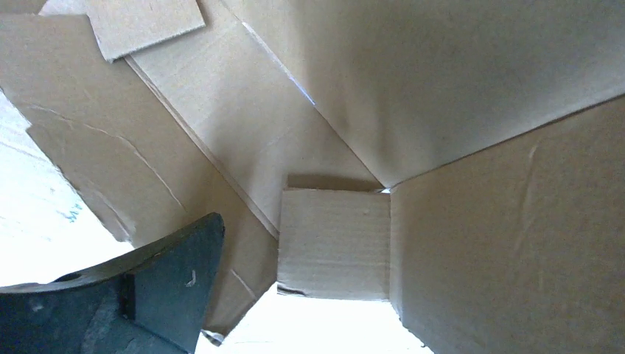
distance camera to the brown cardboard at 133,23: 16.0 cm
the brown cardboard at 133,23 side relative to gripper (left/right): Left
